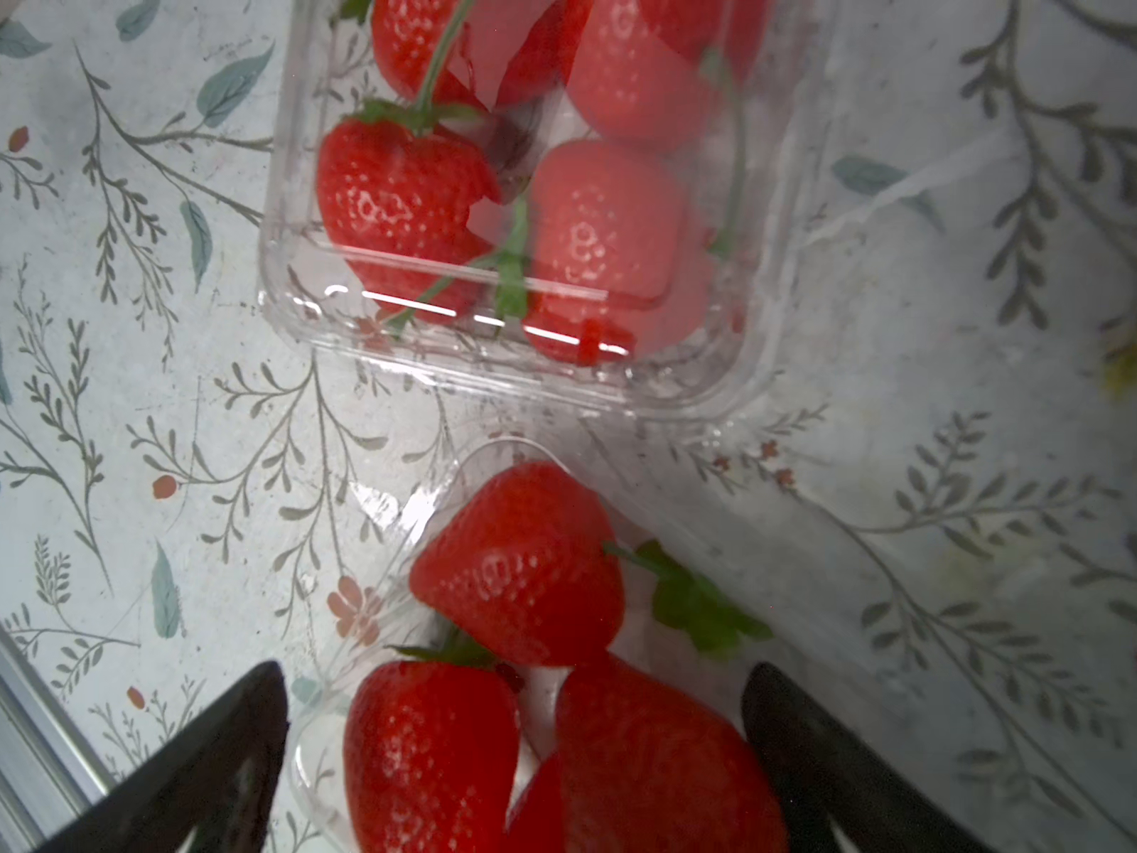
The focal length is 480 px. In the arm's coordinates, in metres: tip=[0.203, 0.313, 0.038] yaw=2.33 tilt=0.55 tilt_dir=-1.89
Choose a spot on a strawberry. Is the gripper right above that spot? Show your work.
Strawberry: pixel (429, 744)
Where the gripper would land: (528, 682)
Error right in the image ≈ -0.017 m
Error up in the image ≈ -0.010 m
Image right, in the arm's axes = (cos(yaw), sin(yaw)) = (cos(2.33), sin(2.33)) = (-0.688, 0.725)
Image up, in the arm's axes = (-sin(yaw), cos(yaw)) = (-0.725, -0.688)
Move = error right × image right + error up × image up = -0.017 × (-0.688, 0.725) + (-0.010) × (-0.725, -0.688) = (0.019, -0.005) m
New position = tip + move = (0.203, 0.313) + (0.019, -0.005) = (0.222, 0.308) m
Distance to move = √(0.019² + (-0.005)²) = 0.01965 m
Lined up (within 0.02 m)? 0.01965 < 0.02, so yes
